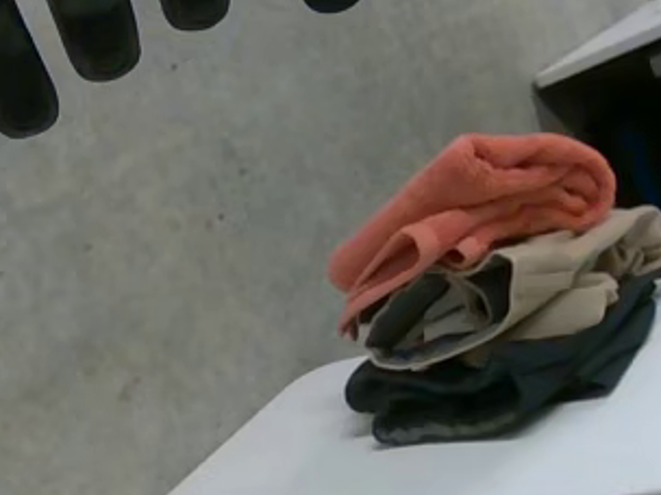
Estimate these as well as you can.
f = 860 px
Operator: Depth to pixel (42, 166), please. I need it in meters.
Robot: 0.830 meters.
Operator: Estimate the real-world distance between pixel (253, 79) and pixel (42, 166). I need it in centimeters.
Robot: 35.0 centimeters.
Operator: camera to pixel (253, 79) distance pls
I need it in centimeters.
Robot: 110.0 centimeters.
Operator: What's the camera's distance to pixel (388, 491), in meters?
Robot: 0.598 meters.
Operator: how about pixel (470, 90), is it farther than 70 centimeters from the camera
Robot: Yes.
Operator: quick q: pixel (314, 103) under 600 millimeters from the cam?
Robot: No.
